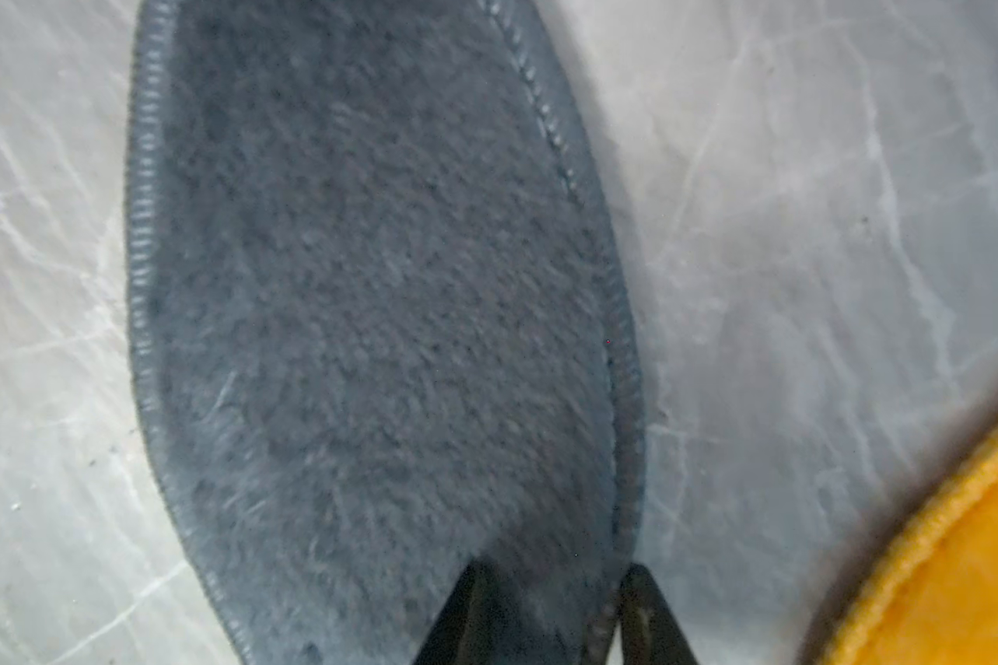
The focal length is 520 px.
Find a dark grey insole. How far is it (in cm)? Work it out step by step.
Position in the image: (372, 244)
Opposite edges: (129, 314), (628, 300)
Apparent size = sqrt((628 - 129)^2 + (314 - 300)^2) = 499 px
Actual size ≈ 8.4 cm
Distance from the camera = focal length * actual size / apparent size = 520 * 8.4 / 499 = 8.8 cm
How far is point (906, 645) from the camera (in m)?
0.093
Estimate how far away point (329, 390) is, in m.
0.091
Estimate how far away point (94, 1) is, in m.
0.080
